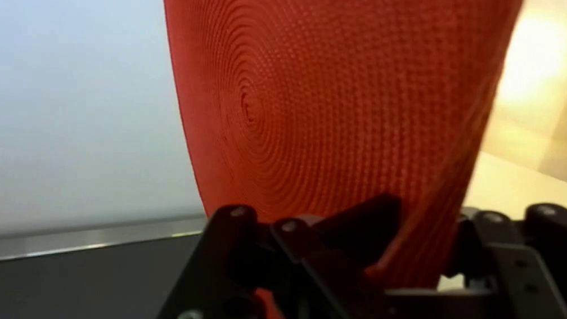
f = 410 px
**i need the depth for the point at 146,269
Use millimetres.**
Looks like 527 millimetres.

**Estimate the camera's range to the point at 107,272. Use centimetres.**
The camera is 50.9 centimetres from the point at 107,272.

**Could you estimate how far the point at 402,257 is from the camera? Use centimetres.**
Maybe 12.0 centimetres.

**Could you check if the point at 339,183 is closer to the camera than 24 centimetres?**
yes

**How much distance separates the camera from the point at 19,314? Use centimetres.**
43.7 centimetres, roughly.

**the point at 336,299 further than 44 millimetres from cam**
yes

